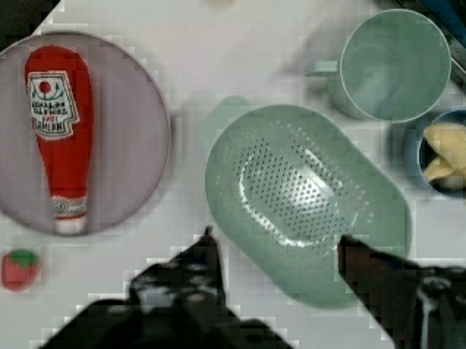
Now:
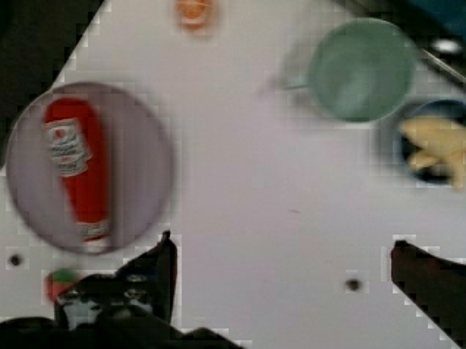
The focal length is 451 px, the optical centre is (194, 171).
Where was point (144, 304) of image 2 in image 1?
on the gripper
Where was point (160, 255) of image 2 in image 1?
on the gripper
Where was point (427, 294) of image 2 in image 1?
on the gripper
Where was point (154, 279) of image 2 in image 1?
on the gripper
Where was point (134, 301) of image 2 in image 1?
on the gripper
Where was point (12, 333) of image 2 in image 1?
on the gripper
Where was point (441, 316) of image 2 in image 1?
on the gripper
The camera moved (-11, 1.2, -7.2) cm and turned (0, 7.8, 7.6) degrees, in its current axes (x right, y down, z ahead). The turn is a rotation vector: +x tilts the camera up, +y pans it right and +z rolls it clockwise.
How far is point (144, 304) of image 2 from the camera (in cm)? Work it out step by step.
Match in image 1: it moves with the camera, so can't triangulate
Depth ≈ 10.8 cm
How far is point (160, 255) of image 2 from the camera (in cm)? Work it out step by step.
Match in image 1: it moves with the camera, so can't triangulate
Depth ≈ 13.9 cm
